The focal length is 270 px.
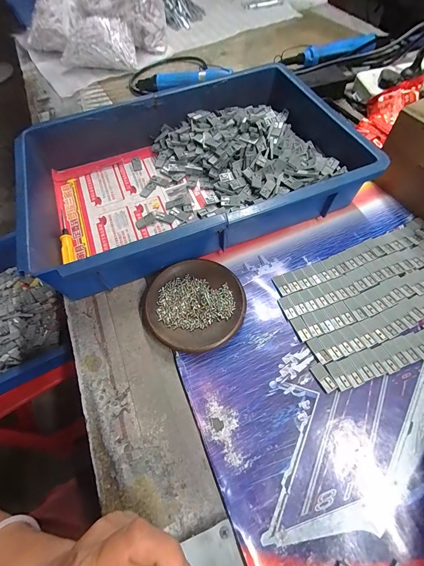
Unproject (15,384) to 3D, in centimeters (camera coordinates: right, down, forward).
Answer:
(-31.6, 16.3, 43.0)

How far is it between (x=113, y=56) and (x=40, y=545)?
0.808 meters

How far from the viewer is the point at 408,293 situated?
0.312 meters

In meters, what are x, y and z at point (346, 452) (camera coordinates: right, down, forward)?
(0.123, 0.154, 0.244)

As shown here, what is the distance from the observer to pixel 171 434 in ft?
0.849

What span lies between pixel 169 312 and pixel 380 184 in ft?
1.188

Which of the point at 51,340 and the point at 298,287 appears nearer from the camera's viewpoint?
the point at 298,287

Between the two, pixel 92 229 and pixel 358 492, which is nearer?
pixel 358 492

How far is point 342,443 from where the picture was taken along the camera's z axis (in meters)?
0.248

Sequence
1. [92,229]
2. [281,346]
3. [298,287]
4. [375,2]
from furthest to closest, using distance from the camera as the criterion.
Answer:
[375,2] → [92,229] → [298,287] → [281,346]

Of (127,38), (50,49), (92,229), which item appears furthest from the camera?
(50,49)

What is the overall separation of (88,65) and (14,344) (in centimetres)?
63.0

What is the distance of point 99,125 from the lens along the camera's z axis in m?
0.417

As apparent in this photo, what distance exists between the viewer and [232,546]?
21.2cm

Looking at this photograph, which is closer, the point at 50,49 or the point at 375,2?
the point at 50,49

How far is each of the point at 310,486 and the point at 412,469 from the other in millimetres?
91

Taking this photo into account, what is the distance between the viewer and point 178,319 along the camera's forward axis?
0.305 metres

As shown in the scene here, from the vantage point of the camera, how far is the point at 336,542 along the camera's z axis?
214 millimetres

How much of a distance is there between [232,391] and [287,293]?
0.428ft

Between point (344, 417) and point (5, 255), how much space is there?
638 millimetres

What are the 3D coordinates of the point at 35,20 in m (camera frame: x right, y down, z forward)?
(-0.436, -0.649, 0.662)

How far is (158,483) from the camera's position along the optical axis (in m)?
0.240

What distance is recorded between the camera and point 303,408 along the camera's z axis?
263 millimetres
